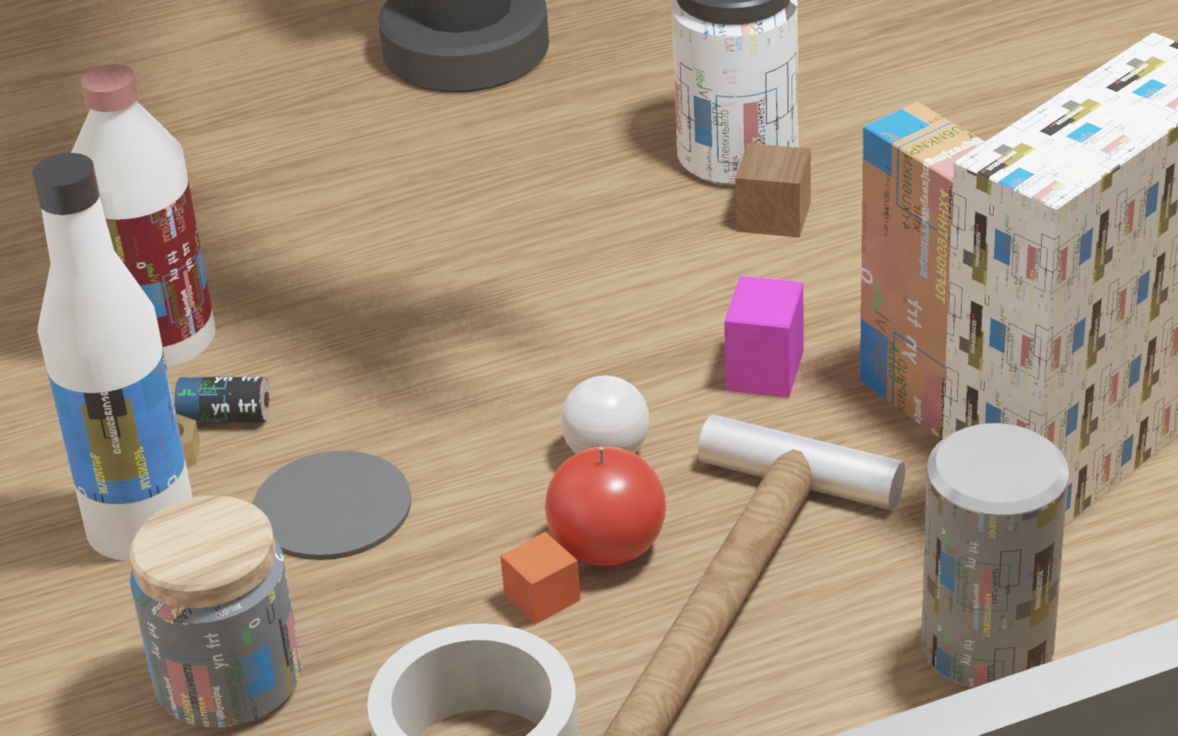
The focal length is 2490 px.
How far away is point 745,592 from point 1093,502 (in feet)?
0.669

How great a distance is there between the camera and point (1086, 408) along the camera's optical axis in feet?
4.189

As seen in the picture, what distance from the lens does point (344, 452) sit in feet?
4.571

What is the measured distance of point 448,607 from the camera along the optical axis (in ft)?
4.243

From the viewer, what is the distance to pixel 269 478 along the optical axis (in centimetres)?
137.8

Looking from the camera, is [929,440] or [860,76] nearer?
[929,440]

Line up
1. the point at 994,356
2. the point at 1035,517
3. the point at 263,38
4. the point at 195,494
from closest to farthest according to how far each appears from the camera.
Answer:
the point at 1035,517
the point at 994,356
the point at 195,494
the point at 263,38

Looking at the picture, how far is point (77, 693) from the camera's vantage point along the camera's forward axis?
1259mm

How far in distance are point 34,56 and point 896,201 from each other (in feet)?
2.398

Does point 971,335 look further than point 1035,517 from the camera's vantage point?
Yes

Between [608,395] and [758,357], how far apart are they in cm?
10.2

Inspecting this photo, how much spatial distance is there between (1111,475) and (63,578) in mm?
562

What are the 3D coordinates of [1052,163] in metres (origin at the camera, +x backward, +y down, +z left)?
(-1.199, -0.099, -0.223)

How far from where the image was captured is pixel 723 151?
5.148ft

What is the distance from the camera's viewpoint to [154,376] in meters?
1.282

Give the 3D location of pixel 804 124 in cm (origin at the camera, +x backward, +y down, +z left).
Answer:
(-164.4, -16.1, -14.3)

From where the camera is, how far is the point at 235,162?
1647 mm
